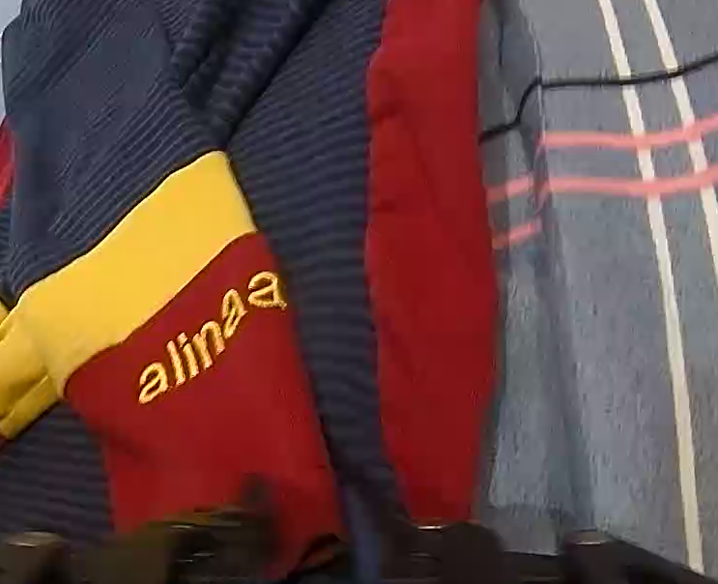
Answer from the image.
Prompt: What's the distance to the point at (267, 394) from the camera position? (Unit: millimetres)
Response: 176 millimetres.

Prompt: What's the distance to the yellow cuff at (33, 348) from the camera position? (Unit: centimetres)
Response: 24.9 centimetres.

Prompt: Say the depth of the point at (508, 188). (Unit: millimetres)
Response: 171 millimetres.

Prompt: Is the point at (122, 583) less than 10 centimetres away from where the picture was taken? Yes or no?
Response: Yes.

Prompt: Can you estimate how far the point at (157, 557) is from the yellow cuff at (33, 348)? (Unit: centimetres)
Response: 19.5 centimetres.

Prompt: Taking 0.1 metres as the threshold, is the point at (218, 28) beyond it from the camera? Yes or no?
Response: Yes.

